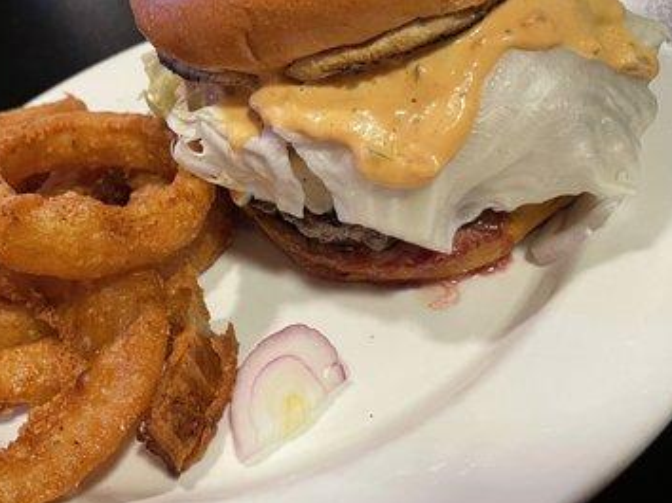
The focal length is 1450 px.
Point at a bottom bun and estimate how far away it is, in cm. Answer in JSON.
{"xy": [409, 257], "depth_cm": 38.5}
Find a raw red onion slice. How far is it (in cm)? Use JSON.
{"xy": [281, 390], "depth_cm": 37.9}
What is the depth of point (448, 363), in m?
0.370
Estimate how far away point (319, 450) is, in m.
0.363
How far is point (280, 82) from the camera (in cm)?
37.5
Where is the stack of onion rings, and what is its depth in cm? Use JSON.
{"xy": [12, 319], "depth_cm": 40.6}
